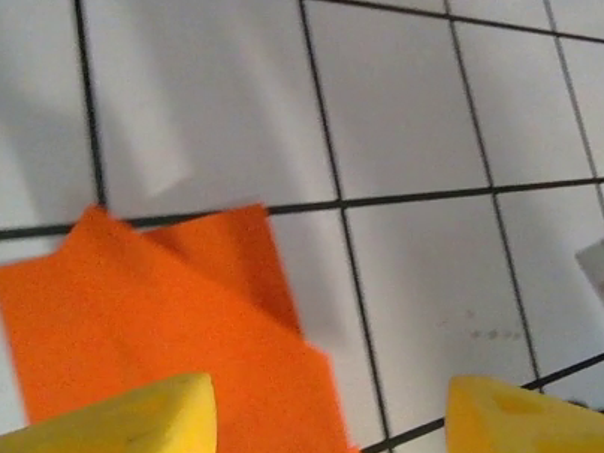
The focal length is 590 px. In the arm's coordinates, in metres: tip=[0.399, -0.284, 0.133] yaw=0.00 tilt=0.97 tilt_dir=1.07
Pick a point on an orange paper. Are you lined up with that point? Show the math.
Orange paper: pixel (121, 311)
Where the gripper would land if it went straight down: (110, 400)
Offset right in the picture ~ 0.000 m
Offset up in the picture ~ 0.028 m
Picture right, in the arm's axes = (cos(yaw), sin(yaw)) = (cos(0.00), sin(0.00)) = (1.000, 0.000)
Picture up, in the arm's axes = (-sin(yaw), cos(yaw)) = (0.000, 1.000)
Move = offset right * picture right + offset up * picture up = 0.000 * (1.000, 0.000) + 0.028 * (0.000, 1.000) = (0.000, 0.028) m
New position = tip + move = (0.399, -0.284) + (0.000, 0.028) = (0.399, -0.256) m
Distance to move = sqrt(0.000**2 + 0.028**2) = 0.028 m
Lined up (within 0.02 m)? 0.028 >= 0.02, so no
